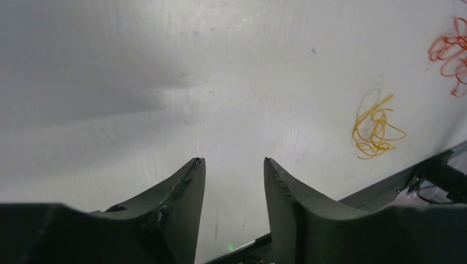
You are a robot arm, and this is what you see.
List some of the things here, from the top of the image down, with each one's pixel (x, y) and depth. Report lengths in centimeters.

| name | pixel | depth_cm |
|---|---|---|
| red string | [449, 49] | 34.7 |
| yellow string | [375, 144] | 39.9 |

